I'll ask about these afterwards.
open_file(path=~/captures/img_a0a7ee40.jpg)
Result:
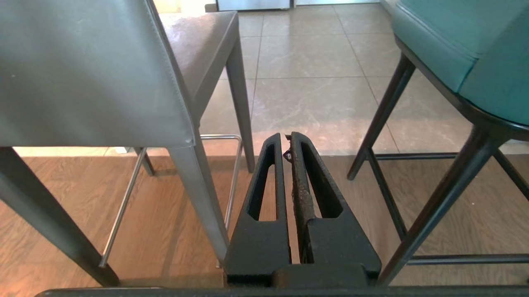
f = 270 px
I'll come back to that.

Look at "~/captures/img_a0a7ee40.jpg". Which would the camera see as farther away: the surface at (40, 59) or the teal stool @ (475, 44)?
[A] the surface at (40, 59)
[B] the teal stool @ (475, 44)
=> [B] the teal stool @ (475, 44)
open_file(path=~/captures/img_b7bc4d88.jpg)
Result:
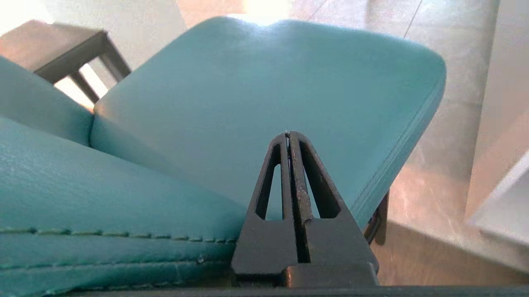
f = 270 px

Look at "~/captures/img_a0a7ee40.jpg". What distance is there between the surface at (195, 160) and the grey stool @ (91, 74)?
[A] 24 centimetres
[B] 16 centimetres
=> [B] 16 centimetres
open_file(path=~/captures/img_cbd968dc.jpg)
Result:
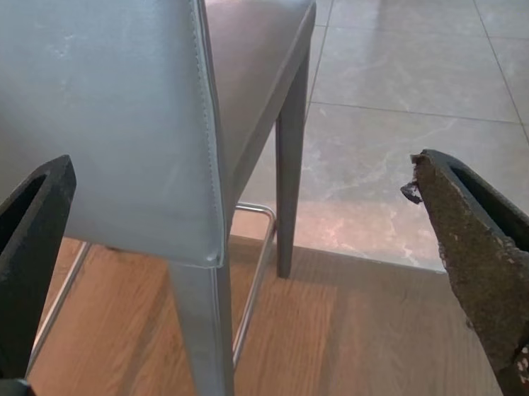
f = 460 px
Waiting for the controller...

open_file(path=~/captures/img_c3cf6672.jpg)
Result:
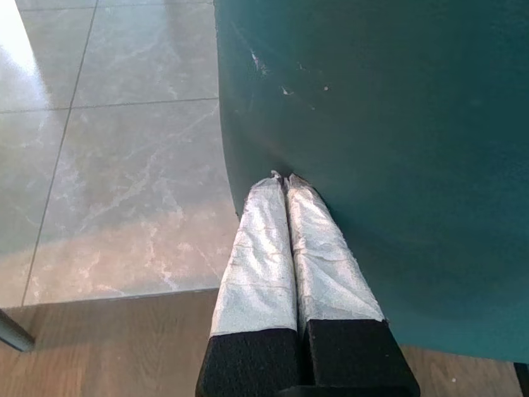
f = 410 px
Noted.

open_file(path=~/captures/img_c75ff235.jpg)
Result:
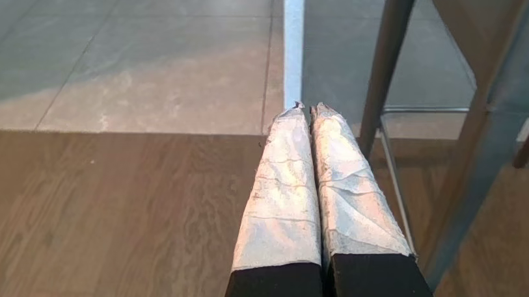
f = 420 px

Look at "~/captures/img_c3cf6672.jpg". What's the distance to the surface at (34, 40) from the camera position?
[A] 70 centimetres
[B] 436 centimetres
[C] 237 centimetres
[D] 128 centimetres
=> [D] 128 centimetres
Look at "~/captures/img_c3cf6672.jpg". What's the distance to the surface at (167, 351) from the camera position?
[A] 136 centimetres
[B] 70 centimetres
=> [B] 70 centimetres
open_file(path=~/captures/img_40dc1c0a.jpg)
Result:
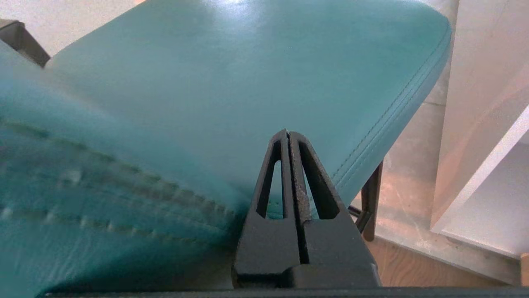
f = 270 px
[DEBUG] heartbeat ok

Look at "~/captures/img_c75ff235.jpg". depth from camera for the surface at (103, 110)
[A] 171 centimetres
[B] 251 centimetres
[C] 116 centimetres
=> [C] 116 centimetres
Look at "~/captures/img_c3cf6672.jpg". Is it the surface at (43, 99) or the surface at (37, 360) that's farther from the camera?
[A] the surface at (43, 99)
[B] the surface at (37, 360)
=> [A] the surface at (43, 99)
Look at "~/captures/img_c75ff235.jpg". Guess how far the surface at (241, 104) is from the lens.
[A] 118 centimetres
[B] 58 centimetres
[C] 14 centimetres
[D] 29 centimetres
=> [A] 118 centimetres
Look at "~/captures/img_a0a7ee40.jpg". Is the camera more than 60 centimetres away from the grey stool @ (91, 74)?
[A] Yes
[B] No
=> [B] No
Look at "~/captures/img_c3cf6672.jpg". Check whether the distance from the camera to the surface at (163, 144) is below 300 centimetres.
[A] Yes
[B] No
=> [A] Yes
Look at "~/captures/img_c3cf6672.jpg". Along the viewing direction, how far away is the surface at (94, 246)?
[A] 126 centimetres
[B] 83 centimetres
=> [B] 83 centimetres
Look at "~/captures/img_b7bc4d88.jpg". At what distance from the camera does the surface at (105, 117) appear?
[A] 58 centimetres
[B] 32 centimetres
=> [B] 32 centimetres
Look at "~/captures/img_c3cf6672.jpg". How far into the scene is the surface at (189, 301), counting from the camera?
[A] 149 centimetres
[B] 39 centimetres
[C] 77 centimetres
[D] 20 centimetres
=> [C] 77 centimetres
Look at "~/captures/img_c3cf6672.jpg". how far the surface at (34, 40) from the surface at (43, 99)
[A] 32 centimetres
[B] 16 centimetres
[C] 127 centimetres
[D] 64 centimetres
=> [A] 32 centimetres
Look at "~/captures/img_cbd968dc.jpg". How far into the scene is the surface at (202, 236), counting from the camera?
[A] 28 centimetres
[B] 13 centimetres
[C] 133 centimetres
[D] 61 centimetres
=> [A] 28 centimetres
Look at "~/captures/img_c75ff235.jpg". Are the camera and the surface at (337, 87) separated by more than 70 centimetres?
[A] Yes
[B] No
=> [A] Yes
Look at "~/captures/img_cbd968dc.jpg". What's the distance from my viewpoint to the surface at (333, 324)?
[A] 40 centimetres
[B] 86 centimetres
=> [B] 86 centimetres
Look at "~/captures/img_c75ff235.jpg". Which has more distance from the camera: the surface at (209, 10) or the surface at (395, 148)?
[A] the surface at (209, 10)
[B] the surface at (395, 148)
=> [A] the surface at (209, 10)
